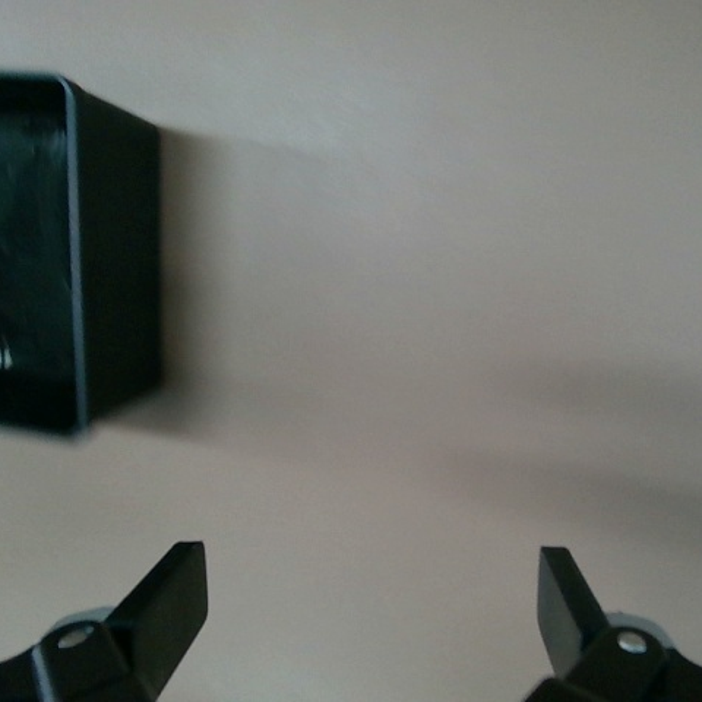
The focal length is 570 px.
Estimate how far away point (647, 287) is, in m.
0.41
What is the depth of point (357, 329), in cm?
45.2
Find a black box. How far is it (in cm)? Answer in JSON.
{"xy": [50, 168], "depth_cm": 47.7}
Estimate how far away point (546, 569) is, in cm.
13.8
